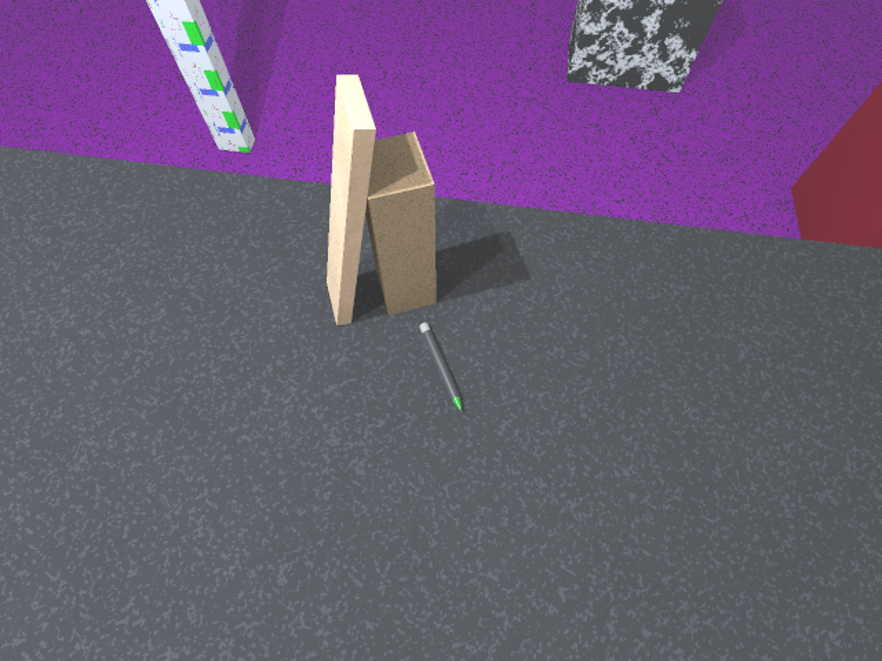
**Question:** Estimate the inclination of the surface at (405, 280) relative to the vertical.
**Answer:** About 0 degrees.

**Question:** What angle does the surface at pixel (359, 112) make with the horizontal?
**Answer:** About 12 degrees.

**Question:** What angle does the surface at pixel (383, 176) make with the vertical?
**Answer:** About 90 degrees.

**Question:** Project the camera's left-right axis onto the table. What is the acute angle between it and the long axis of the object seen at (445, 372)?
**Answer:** About 68 degrees.

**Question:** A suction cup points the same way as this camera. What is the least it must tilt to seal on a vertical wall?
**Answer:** About 63 degrees.

